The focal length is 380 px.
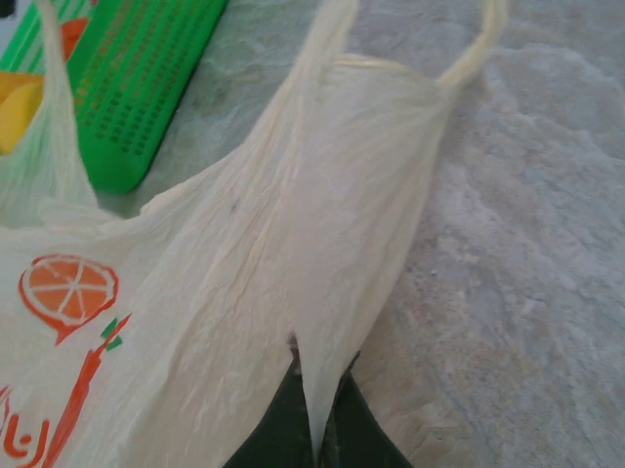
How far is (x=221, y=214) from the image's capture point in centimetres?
18.7

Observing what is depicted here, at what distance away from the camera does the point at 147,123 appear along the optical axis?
13.02 inches

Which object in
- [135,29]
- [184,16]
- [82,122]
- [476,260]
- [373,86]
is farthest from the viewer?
[184,16]

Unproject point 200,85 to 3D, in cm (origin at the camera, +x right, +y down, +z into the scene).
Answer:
(-10.3, -14.0, 35.3)

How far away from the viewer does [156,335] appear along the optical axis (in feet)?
0.56

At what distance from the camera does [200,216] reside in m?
0.19

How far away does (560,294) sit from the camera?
0.14m

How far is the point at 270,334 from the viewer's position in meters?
0.16

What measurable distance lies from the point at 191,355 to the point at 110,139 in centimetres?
21.9

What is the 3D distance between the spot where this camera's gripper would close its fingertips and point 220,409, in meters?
0.08

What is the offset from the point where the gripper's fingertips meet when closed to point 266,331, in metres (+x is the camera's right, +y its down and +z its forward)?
(-0.020, 0.007, 0.065)

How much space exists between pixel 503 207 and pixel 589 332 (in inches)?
2.29

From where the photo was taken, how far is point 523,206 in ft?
0.53

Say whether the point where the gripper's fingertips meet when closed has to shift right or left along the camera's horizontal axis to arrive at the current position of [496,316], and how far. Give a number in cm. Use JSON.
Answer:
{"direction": "right", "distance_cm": 7.3}

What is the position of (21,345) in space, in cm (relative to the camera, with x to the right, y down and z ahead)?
(-14.8, 5.6, 19.3)

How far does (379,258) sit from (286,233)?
0.145 feet

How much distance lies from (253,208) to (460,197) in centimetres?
9.7

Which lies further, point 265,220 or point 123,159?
point 123,159

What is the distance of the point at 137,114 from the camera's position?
0.32 metres

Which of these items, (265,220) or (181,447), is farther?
(265,220)

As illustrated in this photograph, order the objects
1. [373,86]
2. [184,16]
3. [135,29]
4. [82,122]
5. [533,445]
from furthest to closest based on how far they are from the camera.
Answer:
[184,16] → [135,29] → [82,122] → [373,86] → [533,445]

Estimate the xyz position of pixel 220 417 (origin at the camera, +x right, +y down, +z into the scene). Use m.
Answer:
(-0.036, 0.072, 0.151)

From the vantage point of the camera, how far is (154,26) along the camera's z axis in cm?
31.2

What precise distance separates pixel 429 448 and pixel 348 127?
0.15m

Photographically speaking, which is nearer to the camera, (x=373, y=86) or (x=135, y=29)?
(x=373, y=86)

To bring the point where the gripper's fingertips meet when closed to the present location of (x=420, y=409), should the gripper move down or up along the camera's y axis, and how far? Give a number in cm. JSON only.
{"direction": "down", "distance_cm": 3.8}

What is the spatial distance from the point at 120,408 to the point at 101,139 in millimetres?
215
